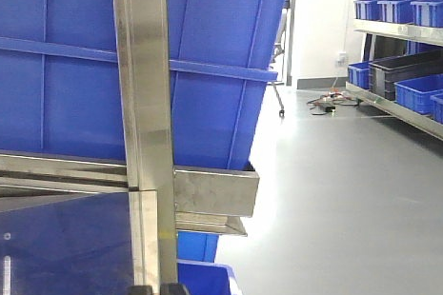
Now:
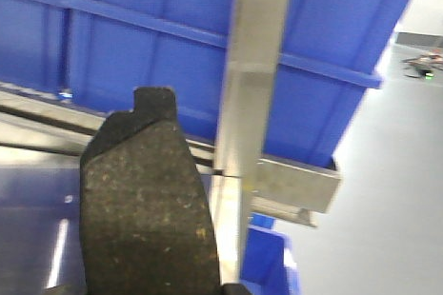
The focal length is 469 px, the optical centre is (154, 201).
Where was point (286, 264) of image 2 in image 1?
[232, 292]
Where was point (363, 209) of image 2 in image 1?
[301, 237]
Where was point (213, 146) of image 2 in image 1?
[125, 165]
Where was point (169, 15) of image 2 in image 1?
[55, 38]
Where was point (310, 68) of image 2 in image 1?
[204, 70]
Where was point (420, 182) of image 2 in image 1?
[347, 203]
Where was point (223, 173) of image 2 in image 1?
[139, 189]
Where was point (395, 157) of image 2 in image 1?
[320, 185]
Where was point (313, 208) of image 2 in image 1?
[240, 214]
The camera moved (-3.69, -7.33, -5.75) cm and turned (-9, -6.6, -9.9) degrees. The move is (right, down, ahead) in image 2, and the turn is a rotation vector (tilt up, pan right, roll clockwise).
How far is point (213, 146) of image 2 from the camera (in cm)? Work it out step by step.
In image 1: (125, 165)
Lens distortion: small
Corrected for the turn = (125, 165) rotated by (9, 6.6, 9.9) degrees = (192, 90)
Parallax in y = 90 - 146 = -56 px
Pixels from centre = 90 - 201 = -111 px
Depth = (focal length * move down - pixels from centre * move ahead) / parallax = (469 * (-7.33) - (-111) * (-5.75)) / (-56) = (-3437.77 - 638.25) / (-56) = -4076.02 / (-56) = 72.8 cm
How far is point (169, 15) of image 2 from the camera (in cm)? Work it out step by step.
In image 1: (55, 38)
Lens distortion: small
Corrected for the turn = (55, 38) rotated by (9, 6.6, 9.9) degrees = (143, -58)
Parallax in y = -58 - 15 = -73 px
Pixels from centre = -58 - 201 = -259 px
Depth = (focal length * move down - pixels from centre * move ahead) / parallax = (469 * (-7.33) - (-259) * (-5.75)) / (-73) = (-3437.77 - 1489.25) / (-73) = -4927.02 / (-73) = 67.5 cm
